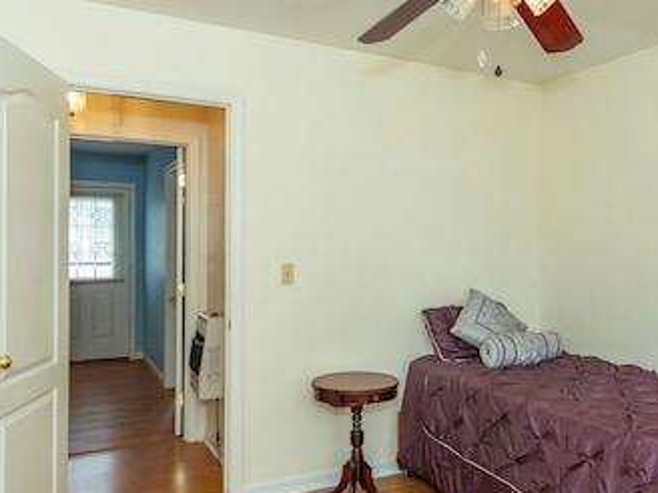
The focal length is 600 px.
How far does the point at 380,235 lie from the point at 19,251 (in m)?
1.75

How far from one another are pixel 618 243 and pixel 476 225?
85cm

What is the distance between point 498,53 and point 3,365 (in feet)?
8.79

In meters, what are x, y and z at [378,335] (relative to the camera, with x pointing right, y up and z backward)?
(0.29, -0.51, -3.40)

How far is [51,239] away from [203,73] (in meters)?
1.05

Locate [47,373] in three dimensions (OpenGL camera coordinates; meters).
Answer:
(-1.12, -0.52, -2.63)

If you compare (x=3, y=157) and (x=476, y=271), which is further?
(x=476, y=271)

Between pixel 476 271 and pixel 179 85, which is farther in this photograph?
pixel 476 271

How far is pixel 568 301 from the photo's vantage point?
3.58m

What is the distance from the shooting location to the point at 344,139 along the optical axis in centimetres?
333

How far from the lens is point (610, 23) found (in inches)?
107

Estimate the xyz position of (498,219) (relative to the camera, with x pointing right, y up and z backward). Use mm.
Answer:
(1085, 171, -3711)

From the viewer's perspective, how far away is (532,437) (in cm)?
230

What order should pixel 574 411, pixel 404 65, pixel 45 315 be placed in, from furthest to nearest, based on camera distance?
pixel 404 65 → pixel 45 315 → pixel 574 411

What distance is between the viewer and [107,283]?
7.39 meters

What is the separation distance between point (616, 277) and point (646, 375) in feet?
2.42

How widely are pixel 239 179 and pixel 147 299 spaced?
445cm

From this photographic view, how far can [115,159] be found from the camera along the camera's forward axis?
7.32 m

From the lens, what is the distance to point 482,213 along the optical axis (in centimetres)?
367

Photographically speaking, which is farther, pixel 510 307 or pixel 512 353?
pixel 510 307

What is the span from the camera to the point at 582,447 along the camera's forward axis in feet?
6.73

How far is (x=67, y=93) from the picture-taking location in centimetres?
284

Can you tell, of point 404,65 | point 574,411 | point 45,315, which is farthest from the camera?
point 404,65
